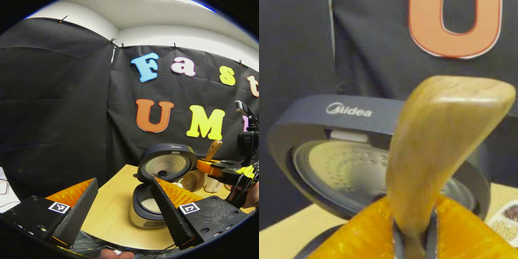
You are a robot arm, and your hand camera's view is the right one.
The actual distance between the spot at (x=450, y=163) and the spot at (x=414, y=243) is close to 0.05 m.
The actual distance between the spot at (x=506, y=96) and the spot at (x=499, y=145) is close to 0.73 m.
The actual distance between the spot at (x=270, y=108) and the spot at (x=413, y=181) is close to 0.96 m.
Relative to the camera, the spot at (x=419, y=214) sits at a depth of 0.11 m.
